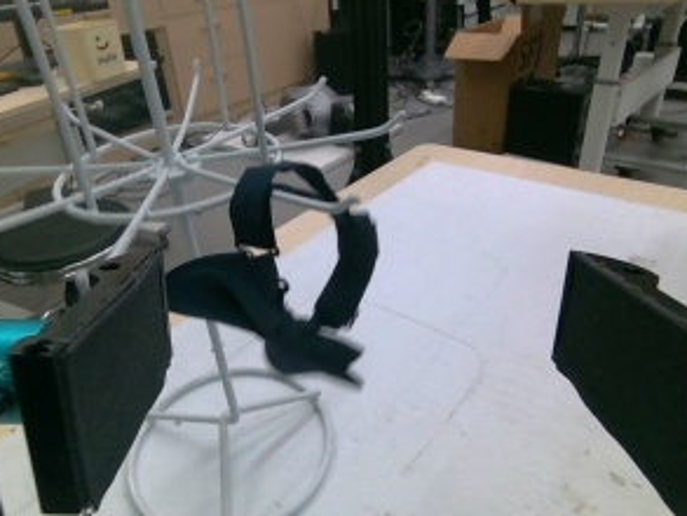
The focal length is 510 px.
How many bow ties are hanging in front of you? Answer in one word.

One

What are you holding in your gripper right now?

Nothing

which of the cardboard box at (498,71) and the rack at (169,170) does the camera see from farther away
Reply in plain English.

Of the cardboard box at (498,71) and the rack at (169,170), the camera is farther from the cardboard box.

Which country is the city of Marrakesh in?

Marrakesh is in Morocco.

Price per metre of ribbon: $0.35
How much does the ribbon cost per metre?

$0.35 per metre

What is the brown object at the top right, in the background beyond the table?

An open cardboard box

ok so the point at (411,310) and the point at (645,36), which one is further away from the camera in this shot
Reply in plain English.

Of the point at (411,310) and the point at (645,36), the one sitting further away is the point at (645,36).

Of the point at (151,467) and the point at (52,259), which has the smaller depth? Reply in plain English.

In this photo, of the point at (151,467) and the point at (52,259), the one closer to the camera is the point at (151,467).

